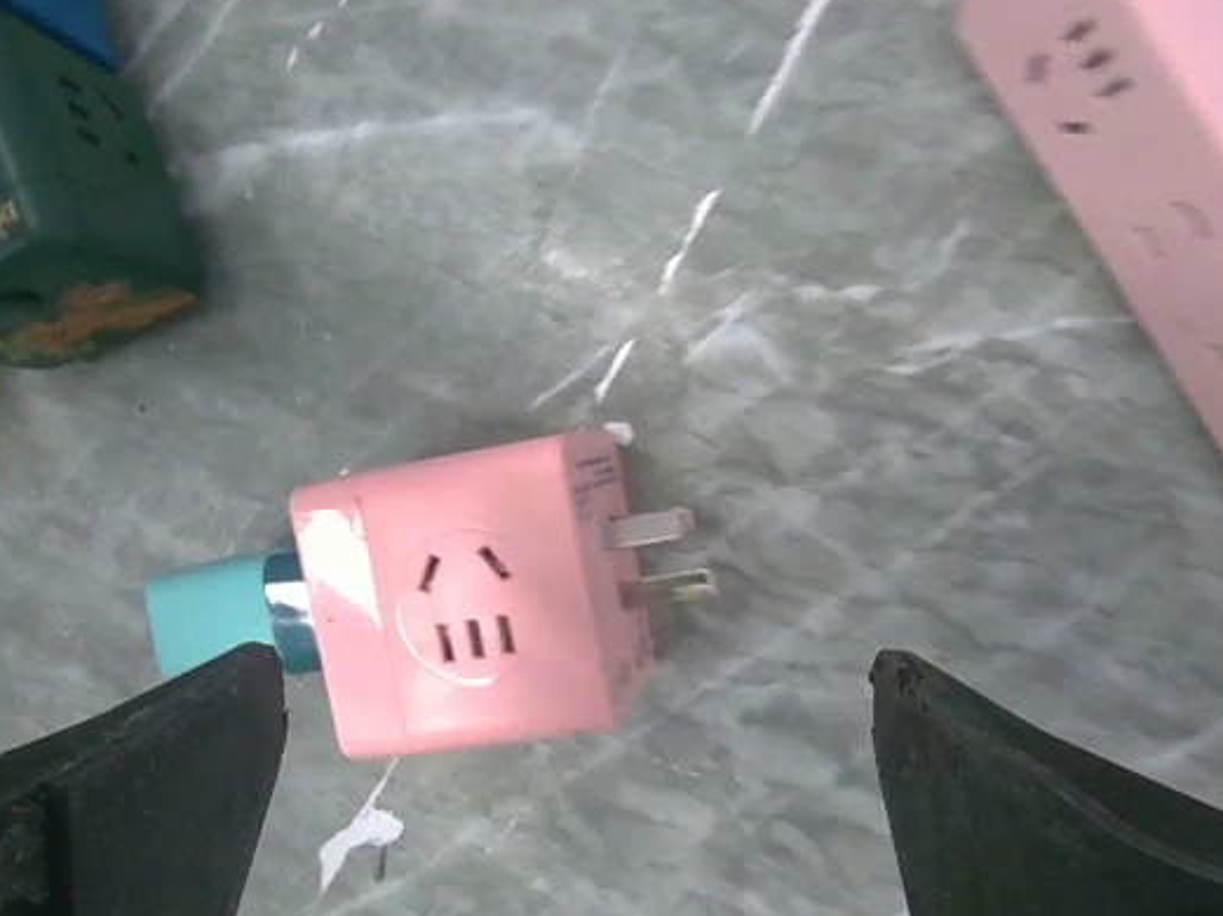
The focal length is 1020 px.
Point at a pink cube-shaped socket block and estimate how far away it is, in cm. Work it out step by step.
Pixel: (480, 588)
Edge pixels: (315, 633), (638, 572)
Apparent size = sqrt((638 - 315)^2 + (633 - 572)^2) = 329 px
Actual size ≈ 7.1 cm
Distance from the camera = focal length * actual size / apparent size = 1020 * 7.1 / 329 = 22.0 cm
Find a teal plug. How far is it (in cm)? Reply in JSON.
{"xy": [224, 604], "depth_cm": 22.3}
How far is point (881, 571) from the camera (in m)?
0.245
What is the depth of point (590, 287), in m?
0.249
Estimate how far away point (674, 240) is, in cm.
24.4
